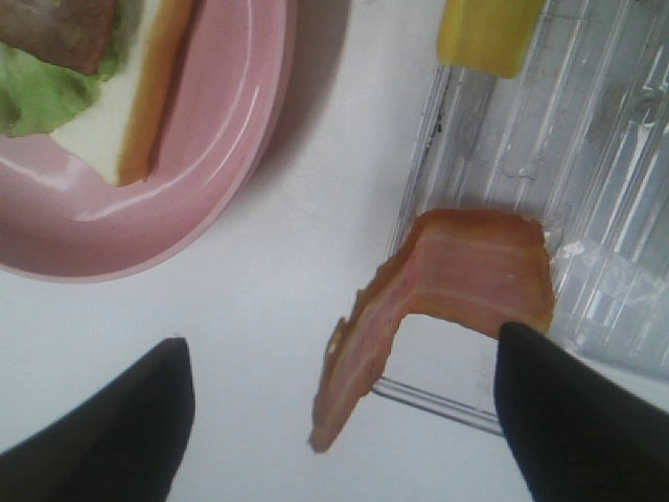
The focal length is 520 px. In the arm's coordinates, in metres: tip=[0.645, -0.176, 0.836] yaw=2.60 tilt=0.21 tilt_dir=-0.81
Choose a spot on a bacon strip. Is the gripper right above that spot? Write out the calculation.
Bacon strip: at (473, 269)
Where the gripper would land: (337, 364)
Error right in the picture ≈ 0.037 m
Error up in the picture ≈ -0.005 m, after correcting for the viewing angle (in raw pixels, the point is above the landing spot)
Picture right, in the arm's axes = (cos(yaw), sin(yaw)) = (cos(2.60), sin(2.60)) = (-0.857, 0.516)
Picture up, in the arm's axes = (-sin(yaw), cos(yaw)) = (-0.516, -0.857)
Move = error right × picture right + error up × picture up = 0.037 × (-0.857, 0.516) + (-0.005) × (-0.516, -0.857) = (-0.029, 0.023) m
Target = tip + move = (0.645, -0.176) + (-0.029, 0.023) = (0.616, -0.153) m
Length of the move = √((-0.029)² + 0.023²) = 0.037 m
Lined up (within 0.02 m)? 0.037 ≥ 0.02, so no
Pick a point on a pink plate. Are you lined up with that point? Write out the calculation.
Pink plate: at (70, 227)
Where the gripper would land: (337, 364)
Error right in the picture ≈ -0.132 m
Error up in the picture ≈ -0.002 m
Picture right, in the arm's axes = (cos(yaw), sin(yaw)) = (cos(2.60), sin(2.60)) = (-0.857, 0.516)
Picture up, in the arm's axes = (-sin(yaw), cos(yaw)) = (-0.516, -0.857)
Move = error right × picture right + error up × picture up = -0.132 × (-0.857, 0.516) + (-0.002) × (-0.516, -0.857) = (0.114, -0.066) m
Target = tip + move = (0.645, -0.176) + (0.114, -0.066) = (0.759, -0.242) m
Length of the move = √(0.114² + (-0.066)²) = 0.132 m
Lined up (within 0.02 m)? 0.132 ≥ 0.02, so no
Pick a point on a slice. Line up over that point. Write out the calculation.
Slice: at (112, 136)
Where the gripper would land: (337, 364)
Error right in the picture ≈ -0.096 m
Error up in the picture ≈ 0.040 m
Picture right, in the arm's axes = (cos(yaw), sin(yaw)) = (cos(2.60), sin(2.60)) = (-0.857, 0.516)
Picture up, in the arm's axes = (-sin(yaw), cos(yaw)) = (-0.516, -0.857)
Move = error right × picture right + error up × picture up = -0.096 × (-0.857, 0.516) + 0.040 × (-0.516, -0.857) = (0.062, -0.084) m
Target = tip + move = (0.645, -0.176) + (0.062, -0.084) = (0.707, -0.260) m
Length of the move = √(0.062² + (-0.084)²) = 0.104 m
Lined up already (within 0.02 m)? 0.104 ≥ 0.02, so no
